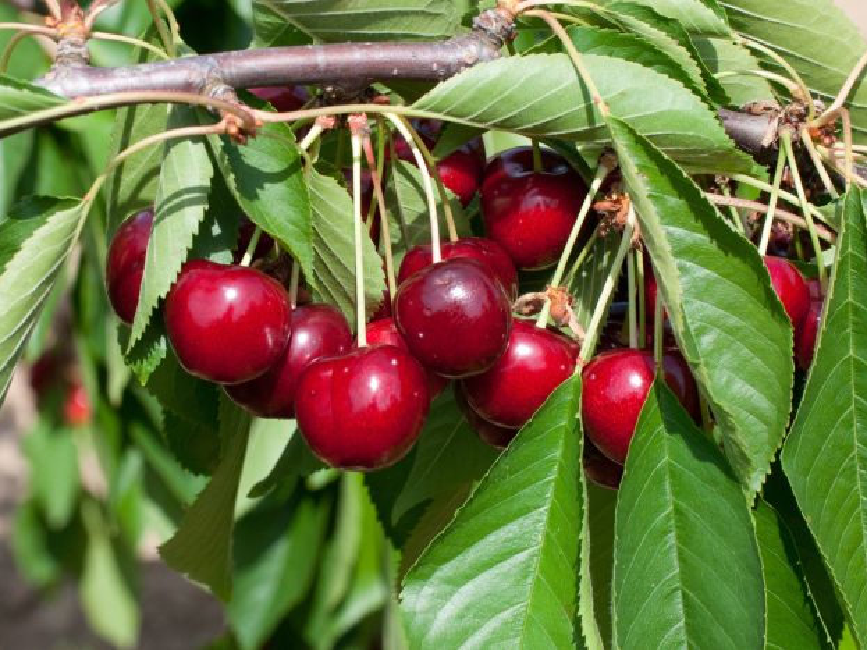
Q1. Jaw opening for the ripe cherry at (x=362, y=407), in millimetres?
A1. Around 25mm, I'd say.

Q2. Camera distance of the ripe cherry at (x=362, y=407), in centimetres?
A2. 35cm from the camera.

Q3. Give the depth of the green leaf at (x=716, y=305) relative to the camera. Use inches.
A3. 13in or so.

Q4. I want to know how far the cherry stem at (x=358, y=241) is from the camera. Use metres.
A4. 0.37m, roughly.

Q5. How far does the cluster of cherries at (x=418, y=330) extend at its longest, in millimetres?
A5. Around 128mm, longest side.

